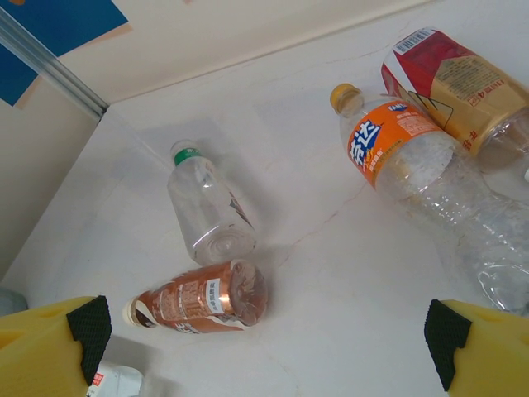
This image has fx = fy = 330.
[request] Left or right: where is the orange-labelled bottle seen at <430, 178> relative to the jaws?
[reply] right
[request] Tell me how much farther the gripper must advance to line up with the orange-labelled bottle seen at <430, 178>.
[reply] 13.8cm
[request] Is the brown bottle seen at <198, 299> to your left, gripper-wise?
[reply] yes
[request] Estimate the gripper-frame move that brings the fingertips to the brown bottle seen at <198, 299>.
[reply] left: 5.5cm / down: 12.1cm / forward: 13.0cm
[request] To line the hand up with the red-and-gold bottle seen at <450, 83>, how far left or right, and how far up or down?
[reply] right: 14.6cm / up: 3.9cm
